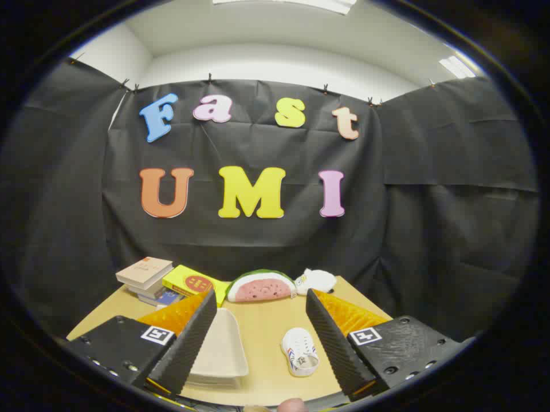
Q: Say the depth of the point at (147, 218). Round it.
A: ~90 cm.
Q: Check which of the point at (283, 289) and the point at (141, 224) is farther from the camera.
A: The point at (141, 224).
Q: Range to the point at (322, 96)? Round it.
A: ~113 cm.
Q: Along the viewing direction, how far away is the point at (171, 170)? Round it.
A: ~94 cm.
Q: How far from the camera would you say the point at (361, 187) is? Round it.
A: ~116 cm.
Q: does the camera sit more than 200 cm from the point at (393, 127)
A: No.
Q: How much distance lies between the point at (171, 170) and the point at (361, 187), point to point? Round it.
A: ~121 cm.
